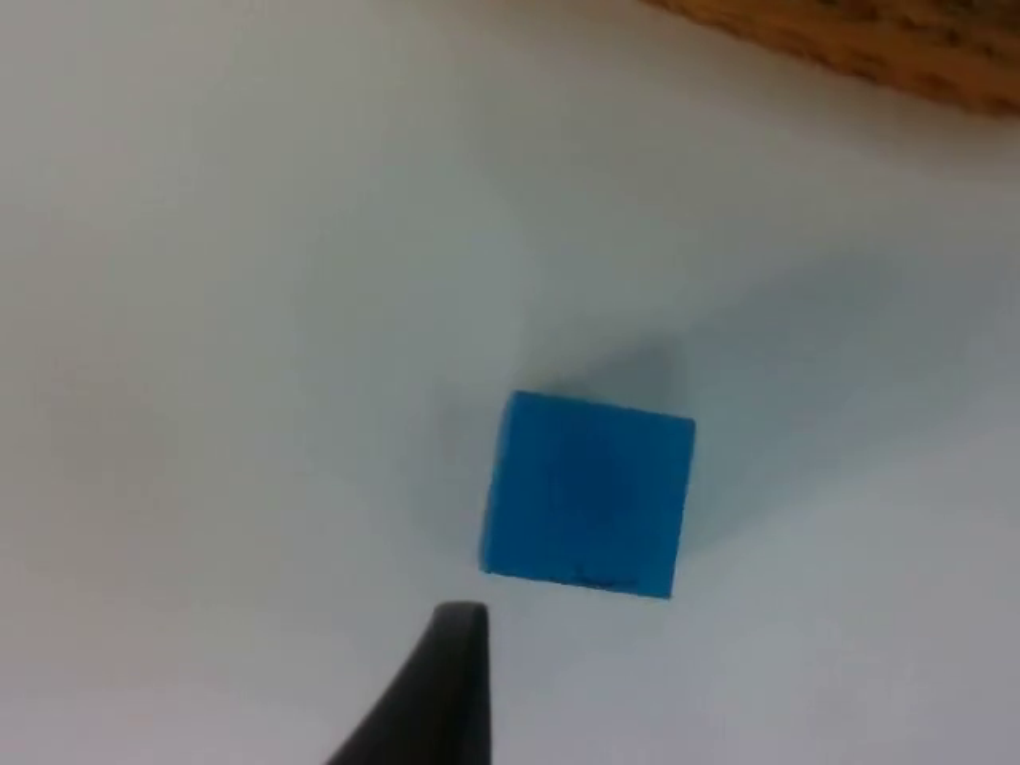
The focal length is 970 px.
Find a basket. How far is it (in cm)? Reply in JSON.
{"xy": [950, 51], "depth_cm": 26.5}
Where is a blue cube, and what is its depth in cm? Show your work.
Location: (590, 478)
Opposite edges: (493, 479), (682, 508)
Apparent size = √((682 − 493)² + (508 − 479)²) = 191 px
Real size ≈ 5.0 cm
Depth = focal length × real size ÷ apparent size = 970 × 5.0 ÷ 191 = 25.4 cm
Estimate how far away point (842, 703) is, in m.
0.303
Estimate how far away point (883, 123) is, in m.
0.328
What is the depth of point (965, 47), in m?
0.264
